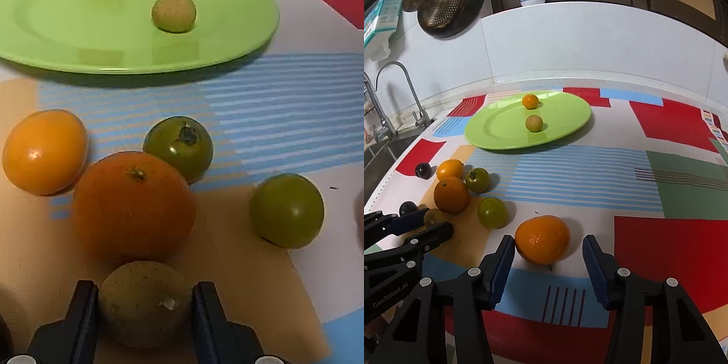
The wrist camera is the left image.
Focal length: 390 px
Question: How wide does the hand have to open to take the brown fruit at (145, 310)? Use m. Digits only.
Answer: 0.026

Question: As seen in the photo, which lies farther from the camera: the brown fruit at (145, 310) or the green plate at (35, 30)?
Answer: green plate

